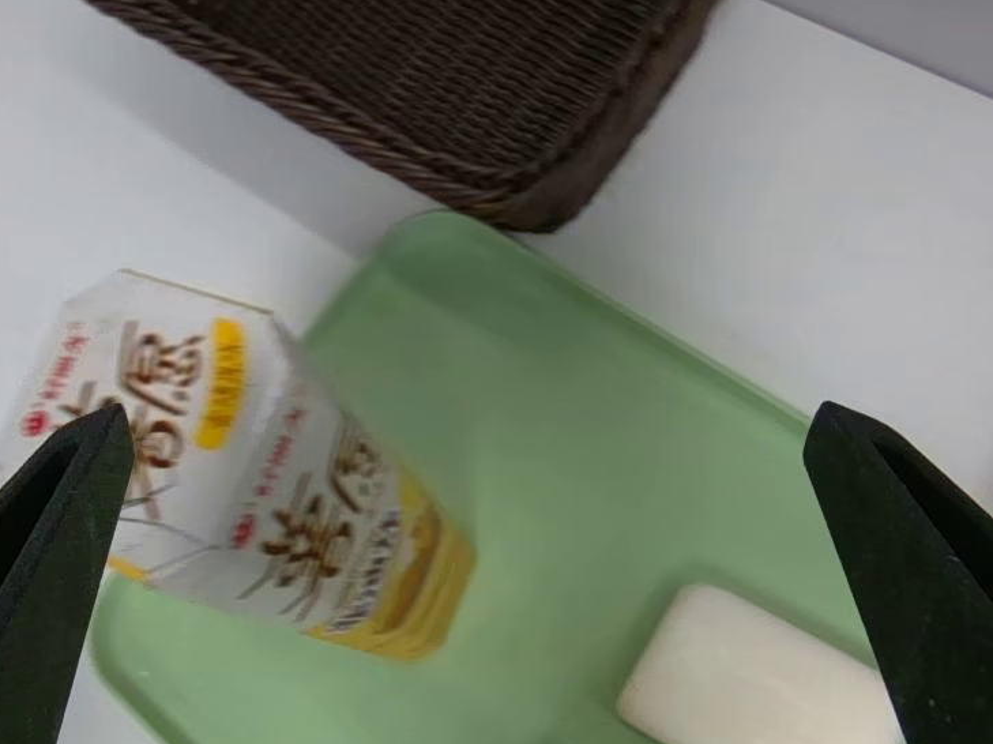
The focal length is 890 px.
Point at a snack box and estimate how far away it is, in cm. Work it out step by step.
Pixel: (247, 506)
Edges: (195, 600), (301, 354)
Size in pixels = √((301 − 195)² + (600 − 354)²) = 268 px
Physical size ≈ 5.6 cm
Distance = focal length × physical size ÷ size in pixels = 890 × 5.6 ÷ 268 = 18.6 cm
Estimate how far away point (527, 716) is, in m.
0.350
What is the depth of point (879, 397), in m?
0.349
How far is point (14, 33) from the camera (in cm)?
52.5
